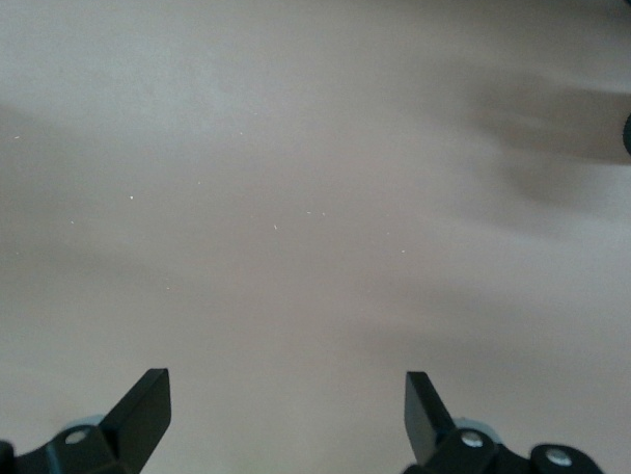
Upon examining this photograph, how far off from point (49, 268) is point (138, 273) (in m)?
0.143

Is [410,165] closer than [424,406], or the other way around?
[424,406]

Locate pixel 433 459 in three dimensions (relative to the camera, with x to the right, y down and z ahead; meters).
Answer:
(0.030, 0.056, 0.100)

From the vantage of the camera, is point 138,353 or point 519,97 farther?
point 138,353

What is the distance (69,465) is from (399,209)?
530 millimetres

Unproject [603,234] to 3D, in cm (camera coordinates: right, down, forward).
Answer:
(42.1, -0.4, 57.9)

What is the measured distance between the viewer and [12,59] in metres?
0.575

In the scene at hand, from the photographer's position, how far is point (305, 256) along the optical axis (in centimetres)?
60.4

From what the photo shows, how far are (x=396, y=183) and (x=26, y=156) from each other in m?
0.552

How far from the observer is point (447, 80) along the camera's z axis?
55.4 cm

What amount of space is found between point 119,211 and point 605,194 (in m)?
0.714

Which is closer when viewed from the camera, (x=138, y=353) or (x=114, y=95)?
(x=114, y=95)

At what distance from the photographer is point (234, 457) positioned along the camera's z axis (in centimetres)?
66.7

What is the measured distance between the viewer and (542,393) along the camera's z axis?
0.625m

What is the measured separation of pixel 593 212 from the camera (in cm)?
57.5

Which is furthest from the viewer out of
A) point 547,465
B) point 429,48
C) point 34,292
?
point 34,292

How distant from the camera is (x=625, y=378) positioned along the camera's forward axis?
0.614 meters

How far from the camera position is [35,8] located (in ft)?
1.844

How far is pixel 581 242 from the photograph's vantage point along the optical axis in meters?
0.583

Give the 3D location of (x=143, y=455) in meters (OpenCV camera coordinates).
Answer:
(-0.054, 0.069, 0.126)

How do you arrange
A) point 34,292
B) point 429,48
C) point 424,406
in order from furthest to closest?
point 34,292 → point 429,48 → point 424,406

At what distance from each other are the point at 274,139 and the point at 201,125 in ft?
0.352

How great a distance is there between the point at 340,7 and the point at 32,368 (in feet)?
2.410
